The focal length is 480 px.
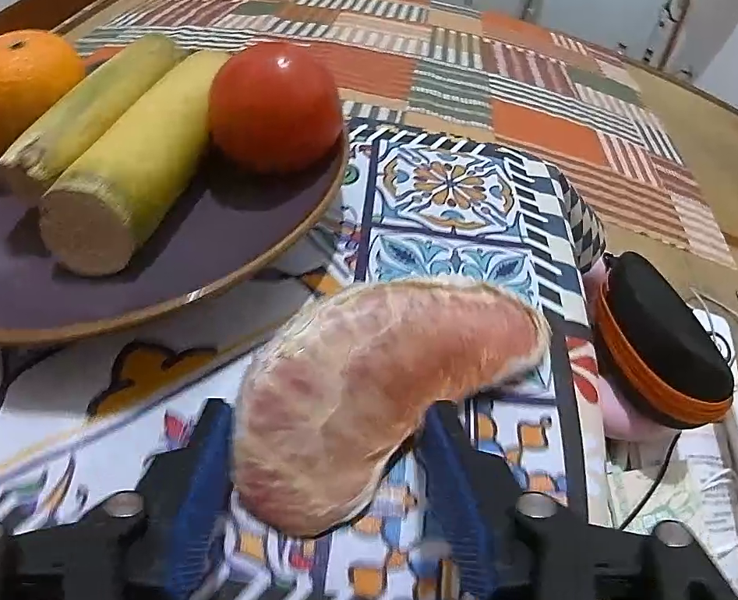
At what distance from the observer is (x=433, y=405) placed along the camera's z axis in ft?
0.38

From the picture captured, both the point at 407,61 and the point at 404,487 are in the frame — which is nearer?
the point at 404,487

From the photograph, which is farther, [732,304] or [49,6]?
[49,6]

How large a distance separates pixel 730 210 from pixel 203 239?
834 millimetres

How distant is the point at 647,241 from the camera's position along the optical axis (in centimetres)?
52.3

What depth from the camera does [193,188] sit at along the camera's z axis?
168 mm

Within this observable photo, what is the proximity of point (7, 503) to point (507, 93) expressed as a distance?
0.80m

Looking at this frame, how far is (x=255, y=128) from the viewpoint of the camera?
150 millimetres

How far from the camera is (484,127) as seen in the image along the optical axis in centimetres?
62.4

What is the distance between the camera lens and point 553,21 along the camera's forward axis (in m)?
1.67

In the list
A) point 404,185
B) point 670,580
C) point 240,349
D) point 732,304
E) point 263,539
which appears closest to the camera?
point 670,580

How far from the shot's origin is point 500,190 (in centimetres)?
21.1

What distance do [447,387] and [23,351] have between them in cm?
13.1

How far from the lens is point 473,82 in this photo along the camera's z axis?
717 mm

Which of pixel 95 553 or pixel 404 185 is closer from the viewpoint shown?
pixel 95 553

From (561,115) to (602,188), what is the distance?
19.0cm

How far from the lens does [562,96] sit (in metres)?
0.75

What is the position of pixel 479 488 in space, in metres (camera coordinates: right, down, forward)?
(0.022, 0.036, 0.085)

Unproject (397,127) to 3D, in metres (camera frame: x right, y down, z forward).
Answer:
(0.015, -0.086, 0.231)

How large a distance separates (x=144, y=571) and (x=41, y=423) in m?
0.08

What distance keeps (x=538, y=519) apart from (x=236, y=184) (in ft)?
0.49

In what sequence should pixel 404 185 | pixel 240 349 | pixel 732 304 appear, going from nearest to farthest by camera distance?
1. pixel 240 349
2. pixel 404 185
3. pixel 732 304

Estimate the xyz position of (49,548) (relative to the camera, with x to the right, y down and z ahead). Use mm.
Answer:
(-54, 43, 61)
